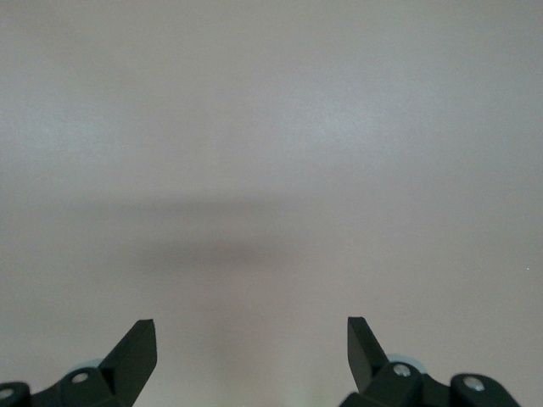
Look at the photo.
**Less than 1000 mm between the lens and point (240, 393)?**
yes

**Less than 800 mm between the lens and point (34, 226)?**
yes

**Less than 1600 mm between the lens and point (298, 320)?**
yes

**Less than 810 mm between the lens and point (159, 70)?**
yes

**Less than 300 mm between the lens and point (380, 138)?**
no

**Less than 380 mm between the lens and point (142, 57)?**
no

